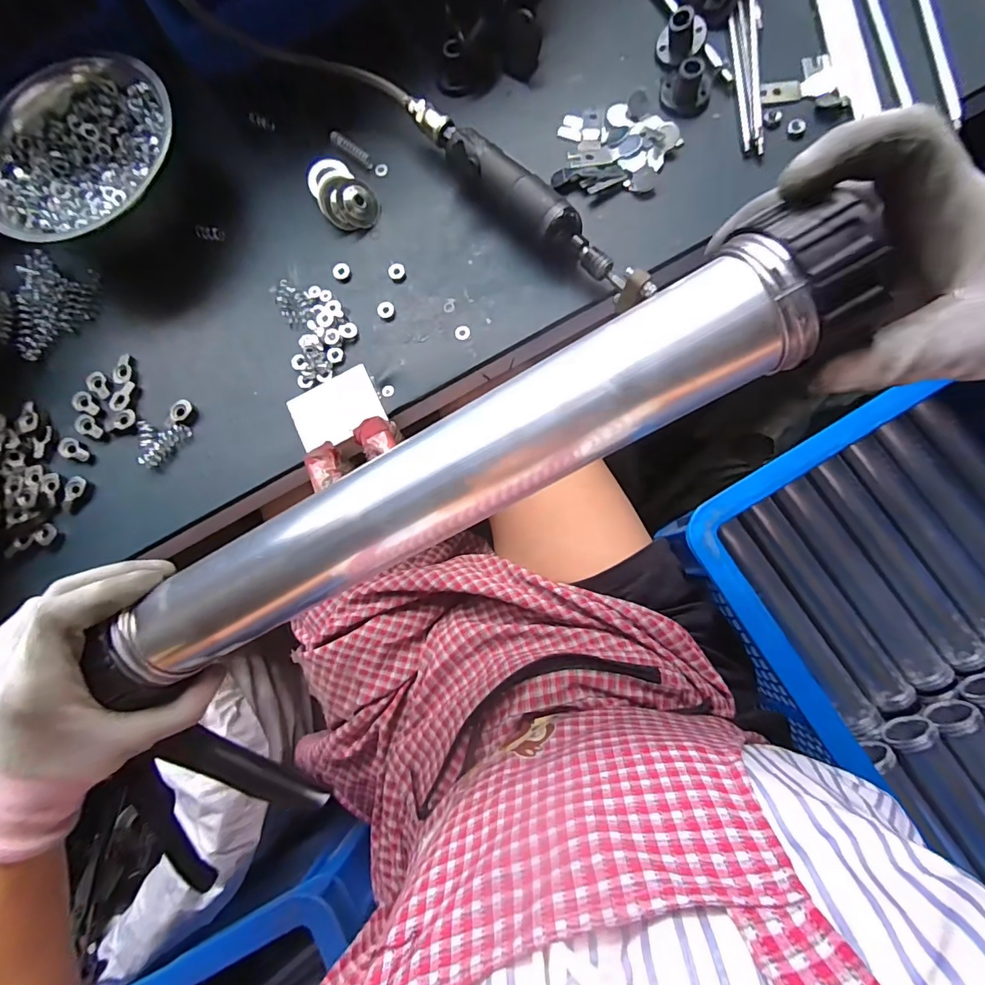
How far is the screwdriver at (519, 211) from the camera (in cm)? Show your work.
Edge pixels: (404, 102), (643, 301)
Physical size parallel to the image plane ≈ 26.6 cm
Size in pixels = √((643 − 404)² + (301 − 102)²) = 311 px
Focal length ≈ 450 px
Depth = focal length × physical size / size in pixels = 450 × 26.6 / 311 = 38.5 cm
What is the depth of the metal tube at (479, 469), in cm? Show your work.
Edge pixels: (111, 704), (884, 229)
Physical size parallel to the image plane ≈ 43.3 cm
Size in pixels = √((884 − 111)² + (704 − 229)²) = 907 px
Depth = focal length × physical size / size in pixels = 450 × 43.3 / 907 = 21.5 cm
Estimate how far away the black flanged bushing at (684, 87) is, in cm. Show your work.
Edge pixels: (688, 57), (688, 118)
Physical size parallel to the image plane ≈ 5.4 cm
Size in pixels = 118 − 57 = 61 px
Depth = focal length × physical size / size in pixels = 450 × 5.4 / 61 = 39.8 cm
